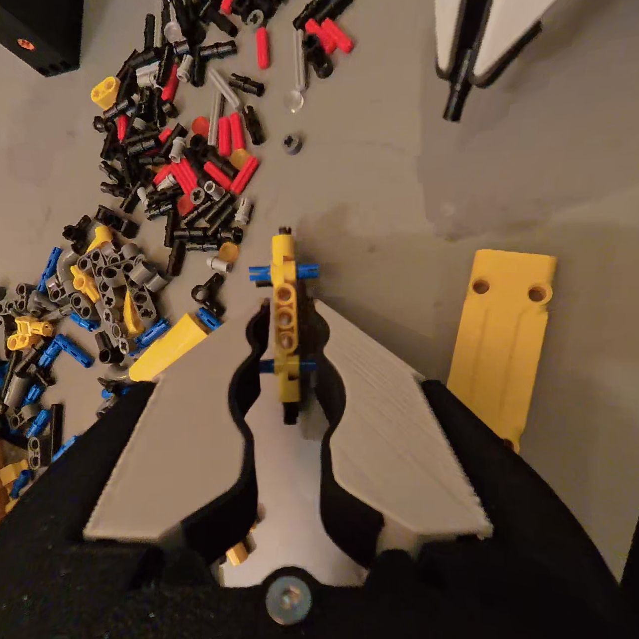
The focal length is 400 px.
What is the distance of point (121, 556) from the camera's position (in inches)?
2.20

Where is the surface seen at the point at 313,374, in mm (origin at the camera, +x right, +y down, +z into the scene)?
(-4, 23, 154)

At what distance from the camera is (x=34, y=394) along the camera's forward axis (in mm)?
188

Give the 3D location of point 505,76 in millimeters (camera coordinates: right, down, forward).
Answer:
(62, -82, 148)

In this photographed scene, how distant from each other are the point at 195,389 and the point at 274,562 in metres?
0.099

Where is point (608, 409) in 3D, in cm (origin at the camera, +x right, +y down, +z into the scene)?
(8.7, 2.8, 12.7)

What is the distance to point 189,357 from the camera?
10.1cm

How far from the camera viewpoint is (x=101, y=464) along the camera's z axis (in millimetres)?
70

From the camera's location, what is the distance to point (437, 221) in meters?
0.149

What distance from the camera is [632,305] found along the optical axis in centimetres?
12.9

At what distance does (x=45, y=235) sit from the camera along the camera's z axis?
20.4cm

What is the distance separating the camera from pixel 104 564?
0.055 m

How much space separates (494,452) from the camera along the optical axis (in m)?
0.079
